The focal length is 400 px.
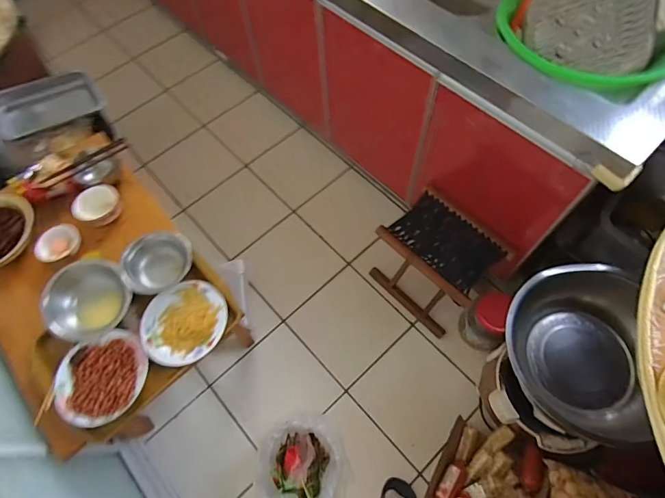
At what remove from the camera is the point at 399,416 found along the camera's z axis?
4.068 feet

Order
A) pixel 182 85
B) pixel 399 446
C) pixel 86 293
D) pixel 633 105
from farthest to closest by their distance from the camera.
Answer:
pixel 182 85, pixel 399 446, pixel 86 293, pixel 633 105

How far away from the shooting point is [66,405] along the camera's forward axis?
866 mm

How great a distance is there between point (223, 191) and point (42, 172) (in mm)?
620

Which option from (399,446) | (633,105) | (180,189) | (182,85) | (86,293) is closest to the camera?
(633,105)

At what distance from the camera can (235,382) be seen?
130.6 cm

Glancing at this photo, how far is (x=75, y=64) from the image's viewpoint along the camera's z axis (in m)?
2.037

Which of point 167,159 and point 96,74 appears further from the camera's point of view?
point 96,74

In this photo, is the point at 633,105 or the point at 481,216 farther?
the point at 481,216

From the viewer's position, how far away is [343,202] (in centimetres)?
158.4

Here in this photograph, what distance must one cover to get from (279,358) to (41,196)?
844mm

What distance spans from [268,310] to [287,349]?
148mm

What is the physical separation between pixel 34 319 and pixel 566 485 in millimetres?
1370

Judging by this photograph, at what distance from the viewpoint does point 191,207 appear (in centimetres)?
159.6

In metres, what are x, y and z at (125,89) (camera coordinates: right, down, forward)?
(-0.999, -0.771, 1.929)

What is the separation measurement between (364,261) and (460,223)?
40.7cm

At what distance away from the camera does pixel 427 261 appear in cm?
109.3

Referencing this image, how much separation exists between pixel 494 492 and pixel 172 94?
79.74 inches

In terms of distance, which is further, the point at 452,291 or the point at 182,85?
the point at 182,85

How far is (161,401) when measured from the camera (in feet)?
4.123

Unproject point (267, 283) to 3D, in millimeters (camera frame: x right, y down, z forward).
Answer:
(-230, 123, 1423)

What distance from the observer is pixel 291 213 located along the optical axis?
61.72 inches

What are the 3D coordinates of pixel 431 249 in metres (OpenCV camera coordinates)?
(0.281, 0.001, 1.135)
